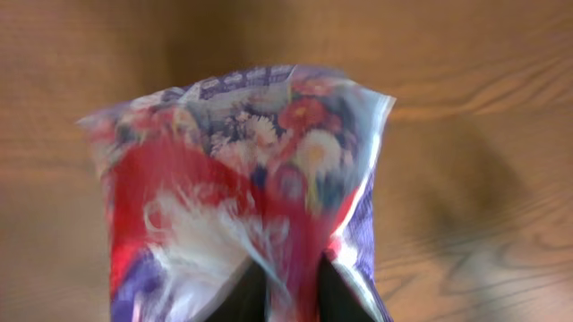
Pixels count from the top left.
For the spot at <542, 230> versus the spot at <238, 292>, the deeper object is the spot at <542, 230>.
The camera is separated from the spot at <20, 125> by 23.2 centimetres.
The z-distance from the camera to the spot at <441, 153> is 36.9 centimetres.
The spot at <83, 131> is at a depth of 24.6 centimetres.
